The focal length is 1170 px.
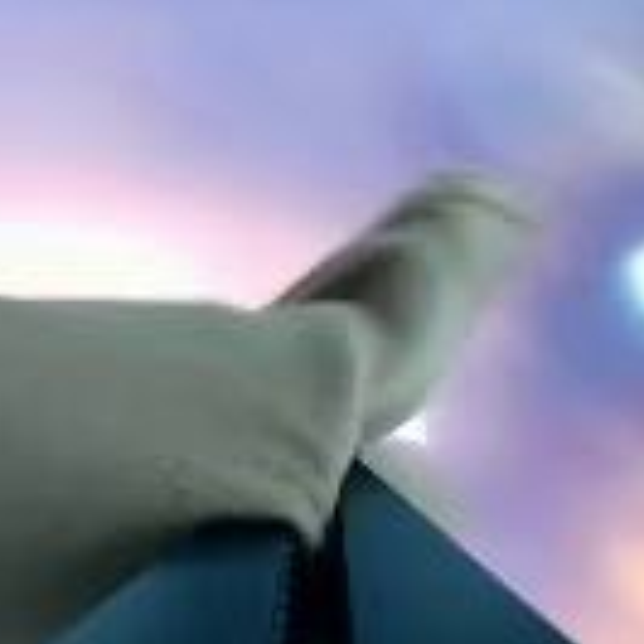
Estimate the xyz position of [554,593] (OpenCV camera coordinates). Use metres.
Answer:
(0.109, 0.127, 0.545)

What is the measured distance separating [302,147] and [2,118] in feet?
0.464

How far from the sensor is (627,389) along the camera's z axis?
23.59 inches

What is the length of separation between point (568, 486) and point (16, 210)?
0.291 m

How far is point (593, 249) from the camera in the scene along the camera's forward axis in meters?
0.619

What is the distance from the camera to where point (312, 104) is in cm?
57.5

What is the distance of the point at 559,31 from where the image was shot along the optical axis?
65.3 centimetres

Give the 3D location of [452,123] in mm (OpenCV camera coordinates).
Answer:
(68, -103, 605)

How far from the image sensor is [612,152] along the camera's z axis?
0.644m

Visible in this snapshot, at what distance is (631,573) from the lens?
564 mm

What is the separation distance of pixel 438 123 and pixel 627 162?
11.9 cm

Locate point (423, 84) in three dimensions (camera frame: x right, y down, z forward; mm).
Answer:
(53, -124, 606)

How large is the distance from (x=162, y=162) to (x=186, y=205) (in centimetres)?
2.3

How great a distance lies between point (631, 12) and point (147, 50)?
0.967 ft

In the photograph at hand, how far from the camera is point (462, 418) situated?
0.558 metres

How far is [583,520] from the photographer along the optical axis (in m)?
0.564

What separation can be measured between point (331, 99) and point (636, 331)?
0.659ft

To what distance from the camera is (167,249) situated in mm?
528
